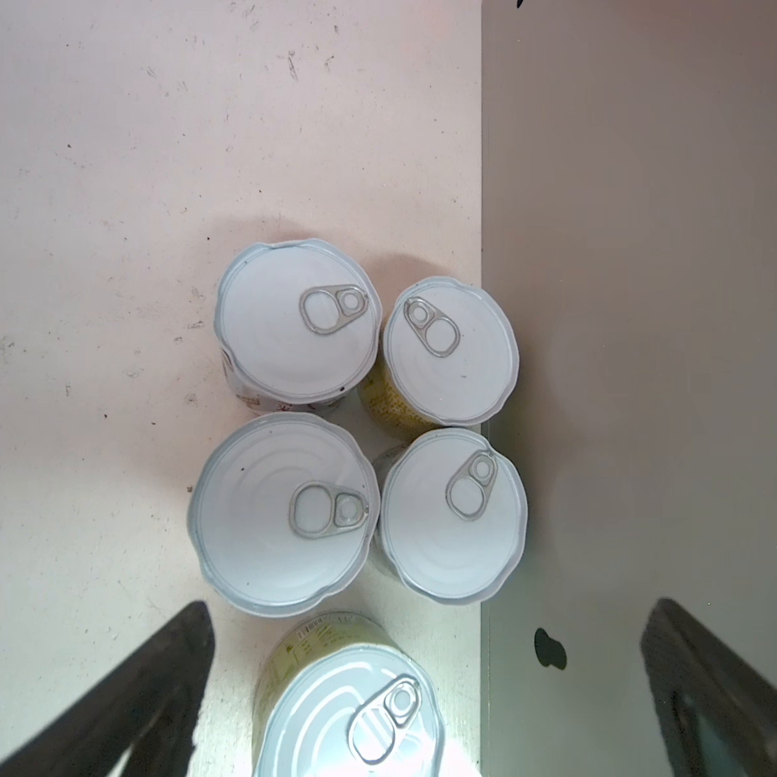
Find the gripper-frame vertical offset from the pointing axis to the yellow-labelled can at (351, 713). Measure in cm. 9.8 cm down.
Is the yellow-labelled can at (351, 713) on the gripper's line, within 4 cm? No.
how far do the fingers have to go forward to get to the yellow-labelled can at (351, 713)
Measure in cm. Approx. 3.7 cm.
